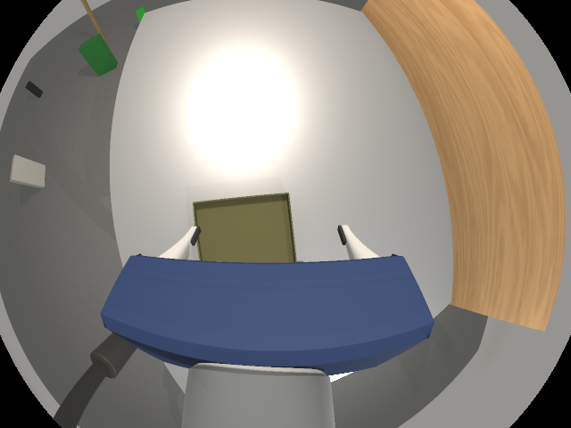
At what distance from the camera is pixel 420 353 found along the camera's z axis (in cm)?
155.4

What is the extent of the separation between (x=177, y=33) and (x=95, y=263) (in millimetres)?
1552

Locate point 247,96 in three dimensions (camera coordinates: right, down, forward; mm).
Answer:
(-80, -246, 348)

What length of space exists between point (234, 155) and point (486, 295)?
32.48 inches

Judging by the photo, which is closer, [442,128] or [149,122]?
[149,122]

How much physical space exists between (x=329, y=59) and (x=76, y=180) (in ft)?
6.180

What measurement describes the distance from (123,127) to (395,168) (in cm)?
64.8

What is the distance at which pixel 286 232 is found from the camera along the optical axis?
351mm

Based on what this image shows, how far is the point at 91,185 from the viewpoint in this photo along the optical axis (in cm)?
92.4

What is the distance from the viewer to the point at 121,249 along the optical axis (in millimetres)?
279

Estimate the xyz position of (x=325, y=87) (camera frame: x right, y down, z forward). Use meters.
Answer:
(0.096, -0.305, 0.390)

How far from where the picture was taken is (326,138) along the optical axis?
15.04 inches

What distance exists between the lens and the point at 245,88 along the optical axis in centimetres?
34.8

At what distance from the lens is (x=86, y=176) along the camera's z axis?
908mm

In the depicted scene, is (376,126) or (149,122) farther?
(376,126)

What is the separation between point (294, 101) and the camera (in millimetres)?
371

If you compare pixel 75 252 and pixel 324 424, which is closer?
pixel 324 424
